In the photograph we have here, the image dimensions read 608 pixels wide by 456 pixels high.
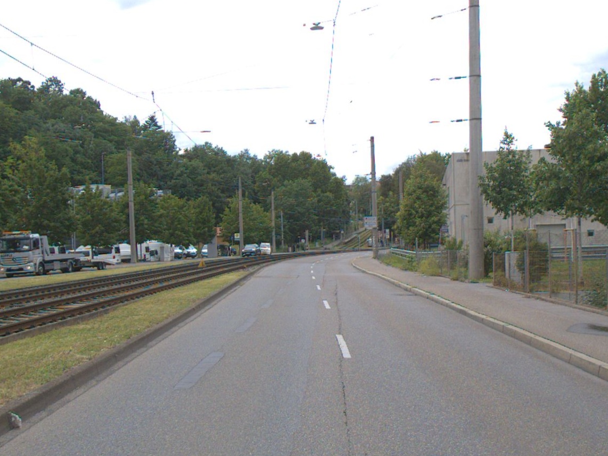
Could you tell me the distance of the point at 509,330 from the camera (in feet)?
50.9

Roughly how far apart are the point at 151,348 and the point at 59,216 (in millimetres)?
57906

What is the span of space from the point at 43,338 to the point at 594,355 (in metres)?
8.33

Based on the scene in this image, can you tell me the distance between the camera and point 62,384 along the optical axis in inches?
339

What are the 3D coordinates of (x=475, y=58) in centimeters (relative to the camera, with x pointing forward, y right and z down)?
(3442, 679, -639)

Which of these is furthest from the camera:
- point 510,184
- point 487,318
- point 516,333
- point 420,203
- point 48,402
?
point 420,203

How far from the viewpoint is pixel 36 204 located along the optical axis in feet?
221

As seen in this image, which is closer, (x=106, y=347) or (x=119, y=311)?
(x=106, y=347)

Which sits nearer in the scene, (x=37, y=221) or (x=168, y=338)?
(x=168, y=338)

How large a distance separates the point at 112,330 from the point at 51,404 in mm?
6552

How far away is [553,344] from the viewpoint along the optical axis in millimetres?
12663

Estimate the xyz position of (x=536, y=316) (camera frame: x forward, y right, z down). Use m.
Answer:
(16.86, 4.54, 1.65)

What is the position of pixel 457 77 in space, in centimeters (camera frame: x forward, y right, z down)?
(3471, 613, -575)

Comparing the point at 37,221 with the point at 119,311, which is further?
the point at 37,221

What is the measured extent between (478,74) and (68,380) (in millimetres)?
28287

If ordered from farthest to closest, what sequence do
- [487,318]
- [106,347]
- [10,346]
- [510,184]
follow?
[510,184]
[487,318]
[10,346]
[106,347]

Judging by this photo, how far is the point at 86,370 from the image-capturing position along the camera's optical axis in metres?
9.56

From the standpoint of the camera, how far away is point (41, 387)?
8707 millimetres

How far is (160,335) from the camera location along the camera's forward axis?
14.3m

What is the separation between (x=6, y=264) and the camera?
54075 mm

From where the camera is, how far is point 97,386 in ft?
30.8

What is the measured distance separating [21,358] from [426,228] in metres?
48.8

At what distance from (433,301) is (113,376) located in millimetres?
14450
